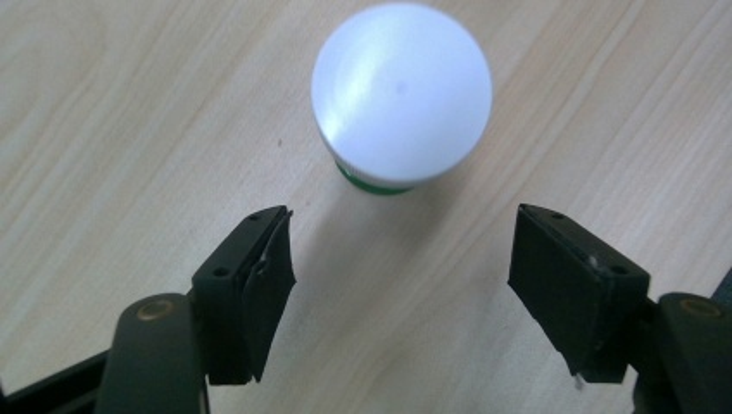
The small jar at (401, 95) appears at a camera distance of eighty-six millimetres.
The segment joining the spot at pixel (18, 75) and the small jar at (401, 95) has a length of one hundred forty-one millimetres.
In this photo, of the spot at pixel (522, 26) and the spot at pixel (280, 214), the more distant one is the spot at pixel (522, 26).
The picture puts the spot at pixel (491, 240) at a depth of one hundred thirty-nine millimetres.
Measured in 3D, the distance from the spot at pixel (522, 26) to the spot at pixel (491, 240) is eighty-one millimetres.
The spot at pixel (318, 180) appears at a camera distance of one hundred thirty-six millimetres.
